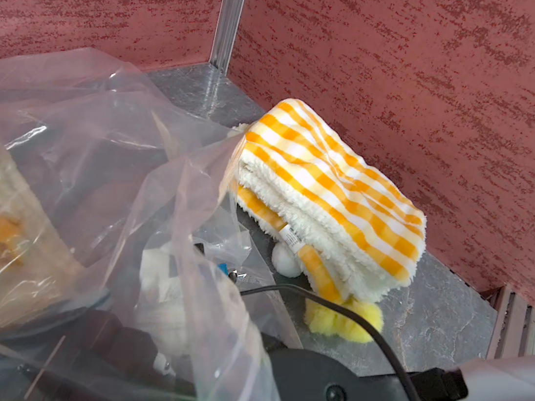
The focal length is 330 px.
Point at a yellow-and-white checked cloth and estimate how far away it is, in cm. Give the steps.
Position in the image: (324, 202)
Opposite edges: (246, 131), (403, 285)
Apparent size = √((403 − 246)² + (285 − 131)²) = 220 px
True size ≈ 25.7 cm
Distance = focal length × true size ÷ apparent size = 330 × 25.7 ÷ 220 = 38.5 cm
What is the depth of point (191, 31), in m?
0.694
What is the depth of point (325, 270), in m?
0.369
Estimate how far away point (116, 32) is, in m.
0.573
